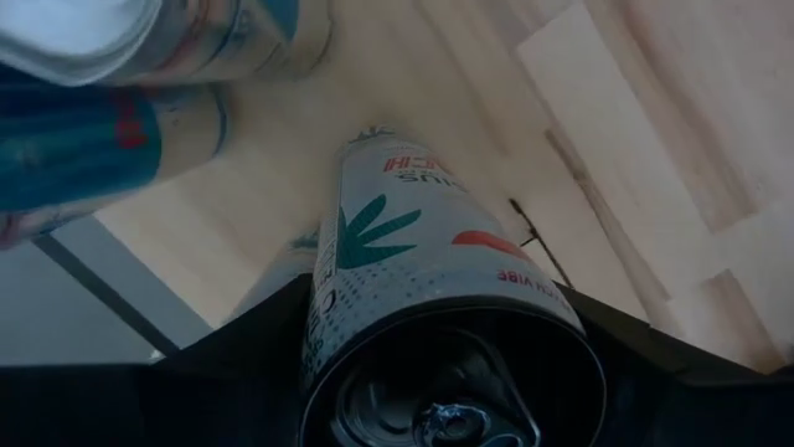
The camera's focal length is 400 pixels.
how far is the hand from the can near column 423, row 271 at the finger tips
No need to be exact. approximately 4 cm
